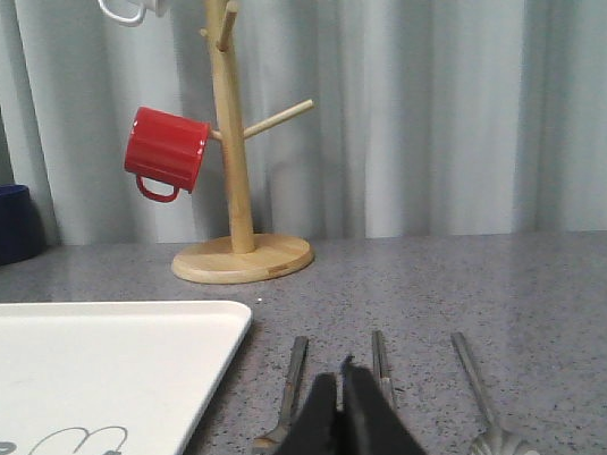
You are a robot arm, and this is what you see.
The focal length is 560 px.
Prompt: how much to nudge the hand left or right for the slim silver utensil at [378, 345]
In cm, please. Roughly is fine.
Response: right by 3 cm

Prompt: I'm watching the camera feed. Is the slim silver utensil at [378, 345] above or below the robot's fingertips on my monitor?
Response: above

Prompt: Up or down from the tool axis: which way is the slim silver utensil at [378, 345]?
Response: down

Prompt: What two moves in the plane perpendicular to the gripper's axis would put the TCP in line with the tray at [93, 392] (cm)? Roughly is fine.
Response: left by 16 cm, down by 13 cm

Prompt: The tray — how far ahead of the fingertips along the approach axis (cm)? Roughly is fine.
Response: 20 cm

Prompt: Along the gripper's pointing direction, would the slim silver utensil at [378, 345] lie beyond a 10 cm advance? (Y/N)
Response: Y

